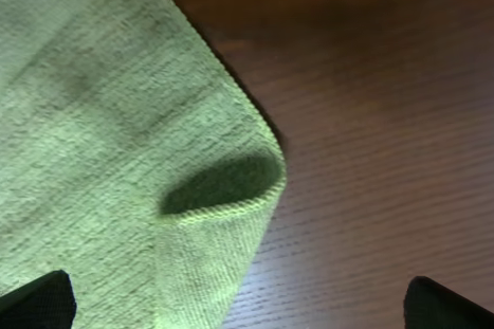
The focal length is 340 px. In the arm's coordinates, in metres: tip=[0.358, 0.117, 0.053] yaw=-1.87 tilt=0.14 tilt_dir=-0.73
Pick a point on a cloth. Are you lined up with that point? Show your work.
Cloth: at (39, 145)
Spot straight below the gripper: (228, 210)
Offset right in the image ≈ -0.081 m
Offset up in the image ≈ 0.031 m
Image right, in the arm's axes = (cos(yaw), sin(yaw)) = (cos(-1.87), sin(-1.87)) = (-0.295, -0.956)
Image up, in the arm's axes = (-sin(yaw), cos(yaw)) = (0.956, -0.295)
Move = offset right · image right + offset up · image up = -0.081 · (-0.295, -0.956) + 0.031 · (0.956, -0.295) = (0.054, 0.068) m
Goal = tip + move = (0.358, 0.117) + (0.054, 0.068) = (0.412, 0.185) m
Length of the move = √(0.054² + 0.068²) = 0.087 m
Lined up (within 0.02 m)? 0.087 ≥ 0.02, so no
